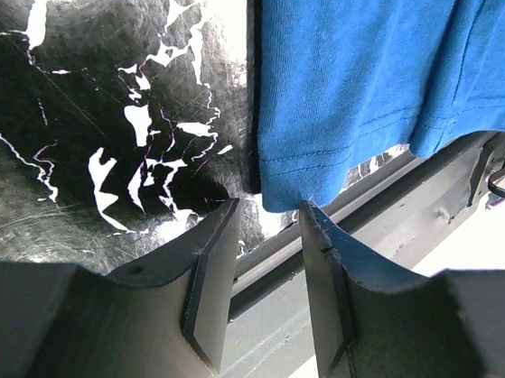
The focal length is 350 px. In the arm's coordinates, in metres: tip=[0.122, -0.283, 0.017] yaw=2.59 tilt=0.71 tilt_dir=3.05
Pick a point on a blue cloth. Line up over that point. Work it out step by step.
Blue cloth: at (421, 46)
Where the gripper would land: (258, 202)
Error right in the picture ≈ 0.098 m
Error up in the picture ≈ 0.053 m
Picture right, in the arm's axes = (cos(yaw), sin(yaw)) = (cos(2.59), sin(2.59)) = (-0.852, 0.524)
Picture up, in the arm's axes = (-sin(yaw), cos(yaw)) = (-0.524, -0.852)
Move = error right × picture right + error up × picture up = 0.098 × (-0.852, 0.524) + 0.053 × (-0.524, -0.852) = (-0.111, 0.006) m
Target = tip + move = (0.122, -0.283) + (-0.111, 0.006) = (0.011, -0.277) m
Length of the move = √((-0.111)² + 0.006²) = 0.111 m
Already lined up (within 0.02 m)? 0.111 ≥ 0.02, so no
